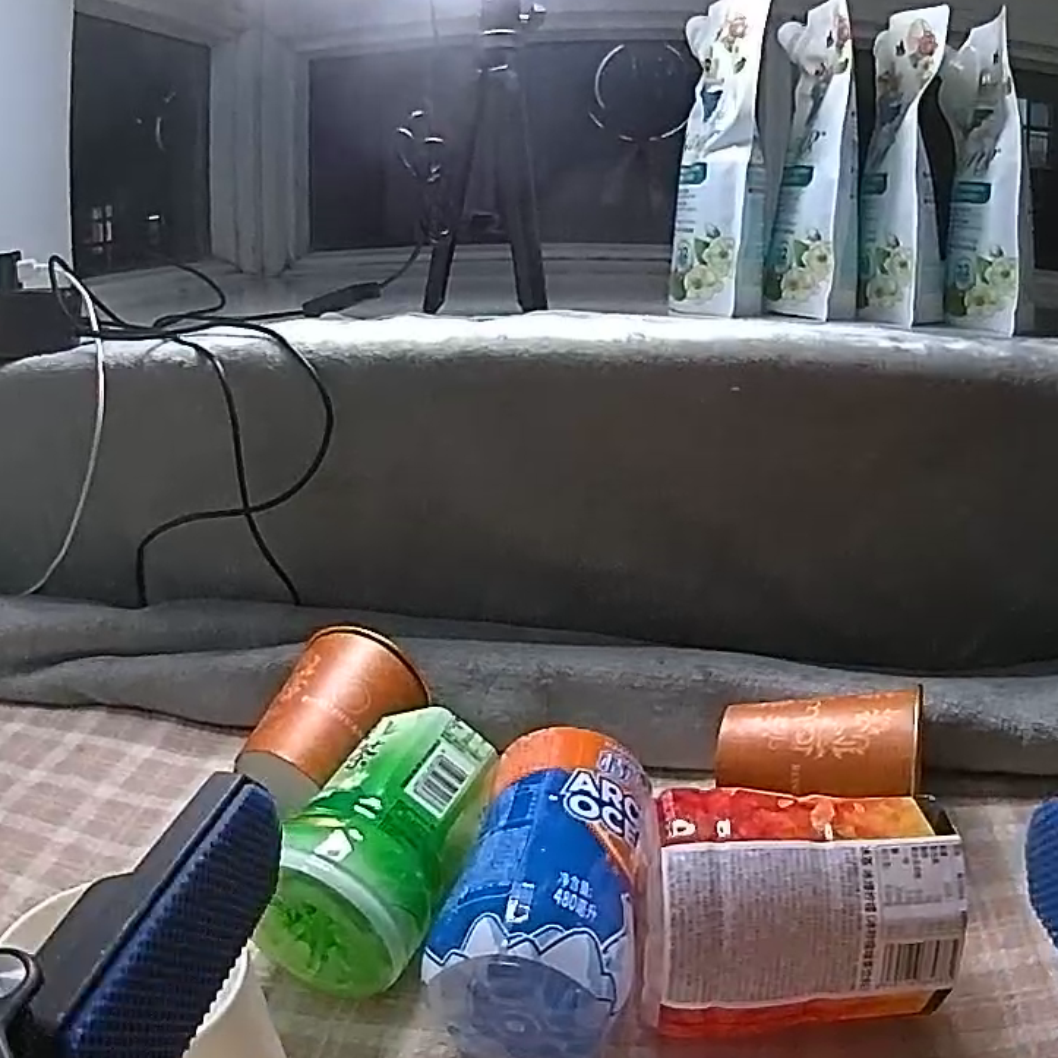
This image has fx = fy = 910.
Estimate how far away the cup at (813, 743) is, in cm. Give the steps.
Real span ≈ 8.3 cm
Opposite edges: (718, 746), (920, 740)
Span in pixels = √((920 - 718)² + (746 - 740)²) = 202 px
Depth = focal length · real span / span in pixels = 910 · 8.3 / 202 = 37.4 cm
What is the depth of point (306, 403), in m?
0.44
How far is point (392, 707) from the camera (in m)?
0.40
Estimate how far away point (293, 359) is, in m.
0.43
